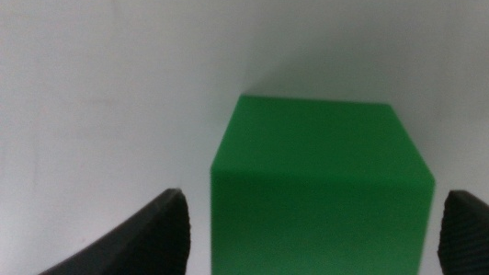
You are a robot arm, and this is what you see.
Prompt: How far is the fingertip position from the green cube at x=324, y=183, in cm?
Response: 3.2

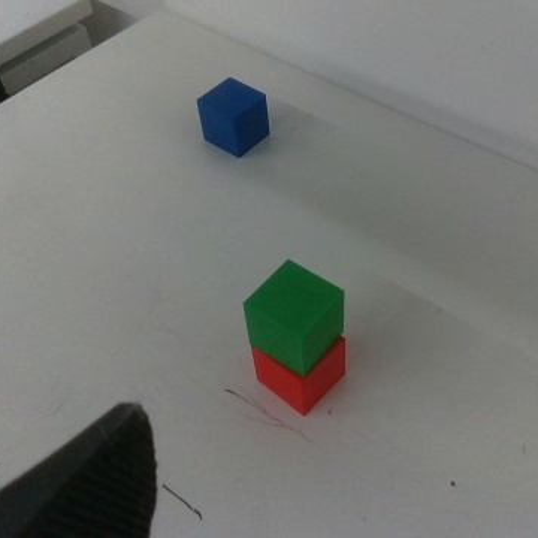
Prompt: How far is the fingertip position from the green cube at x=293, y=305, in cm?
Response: 33.1

